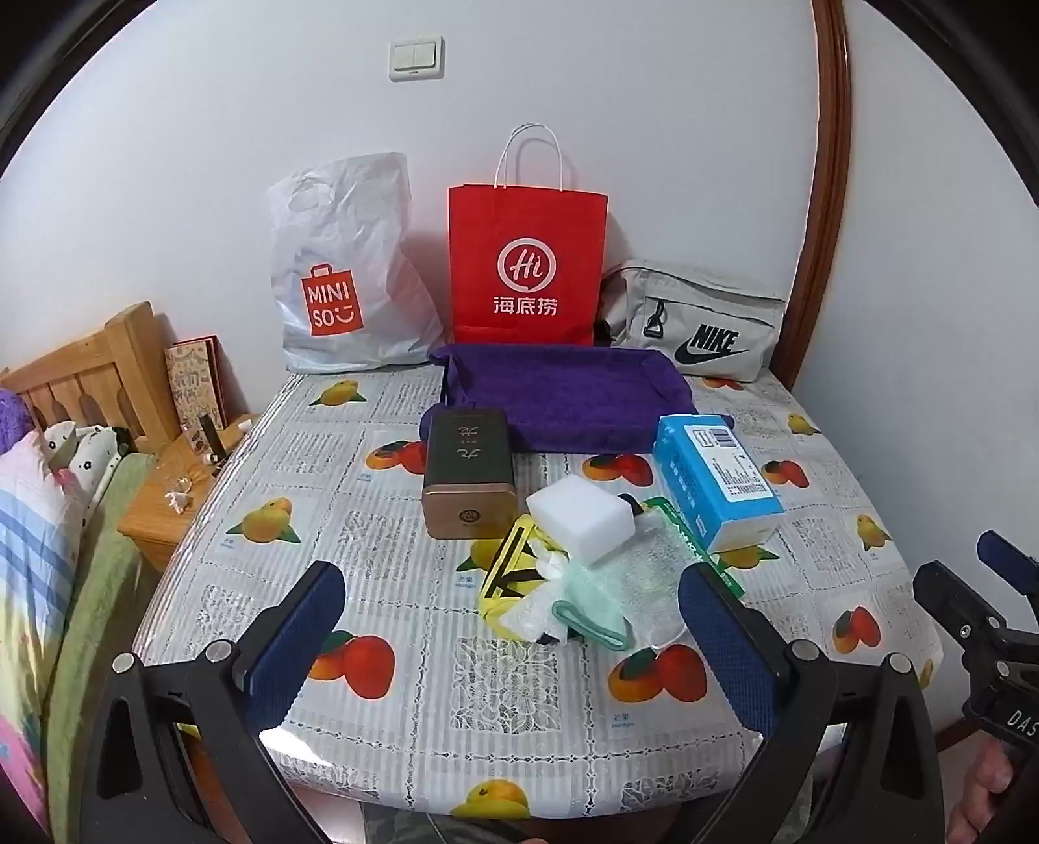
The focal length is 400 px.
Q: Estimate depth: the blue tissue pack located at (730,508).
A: 32.9 centimeters
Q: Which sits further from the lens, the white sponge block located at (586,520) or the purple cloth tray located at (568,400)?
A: the purple cloth tray
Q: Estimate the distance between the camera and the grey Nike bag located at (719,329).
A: 58.3 centimeters
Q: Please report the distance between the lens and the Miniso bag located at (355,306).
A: 48.8 centimeters
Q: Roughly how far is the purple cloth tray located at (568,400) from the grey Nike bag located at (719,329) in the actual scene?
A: 30.3 centimeters
